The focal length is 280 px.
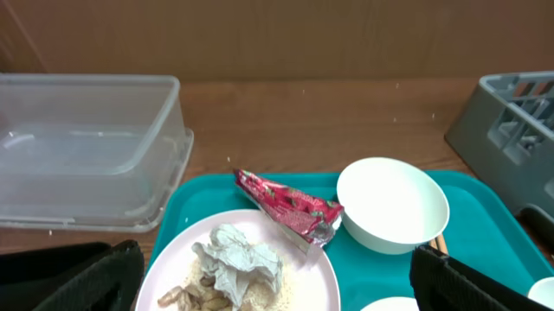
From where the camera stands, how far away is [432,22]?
0.526 m

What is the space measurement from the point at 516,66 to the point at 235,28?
23.55 inches

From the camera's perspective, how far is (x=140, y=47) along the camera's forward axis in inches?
21.16

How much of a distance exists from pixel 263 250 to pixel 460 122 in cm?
35.6

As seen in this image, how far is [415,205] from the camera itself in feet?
1.101

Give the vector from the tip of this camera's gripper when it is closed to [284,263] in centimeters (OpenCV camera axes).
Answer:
(0.8, 7.8, 19.9)

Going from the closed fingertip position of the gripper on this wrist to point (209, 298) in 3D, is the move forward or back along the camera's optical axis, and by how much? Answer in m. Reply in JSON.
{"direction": "forward", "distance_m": 0.157}

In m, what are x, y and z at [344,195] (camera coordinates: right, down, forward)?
(0.079, 0.046, 0.330)

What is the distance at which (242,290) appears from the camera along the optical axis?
0.249m

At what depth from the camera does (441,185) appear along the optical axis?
0.379 meters

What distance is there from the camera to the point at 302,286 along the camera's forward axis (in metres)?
0.276

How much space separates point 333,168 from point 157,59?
40.9cm

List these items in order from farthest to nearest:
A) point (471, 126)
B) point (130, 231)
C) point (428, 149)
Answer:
point (428, 149) → point (471, 126) → point (130, 231)

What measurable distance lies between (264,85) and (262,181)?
1.008 feet

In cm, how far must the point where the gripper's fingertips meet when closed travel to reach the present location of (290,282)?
20.5

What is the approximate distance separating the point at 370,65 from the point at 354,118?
15.9 centimetres

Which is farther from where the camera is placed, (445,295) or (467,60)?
(467,60)

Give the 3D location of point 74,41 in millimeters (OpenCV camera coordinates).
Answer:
(-383, -218, 524)

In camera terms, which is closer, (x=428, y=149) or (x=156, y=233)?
(x=156, y=233)

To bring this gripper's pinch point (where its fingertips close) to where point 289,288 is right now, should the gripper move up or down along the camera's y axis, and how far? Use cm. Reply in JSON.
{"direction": "down", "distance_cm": 9.6}

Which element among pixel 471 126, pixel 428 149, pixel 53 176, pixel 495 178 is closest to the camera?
pixel 53 176

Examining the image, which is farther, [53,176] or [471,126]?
[471,126]

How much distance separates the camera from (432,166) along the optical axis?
1.346ft

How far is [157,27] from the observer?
514 millimetres

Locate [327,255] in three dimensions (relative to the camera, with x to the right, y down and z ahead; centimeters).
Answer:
(5.5, 10.8, 30.7)

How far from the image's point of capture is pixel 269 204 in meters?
0.299

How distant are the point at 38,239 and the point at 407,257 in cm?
42.0
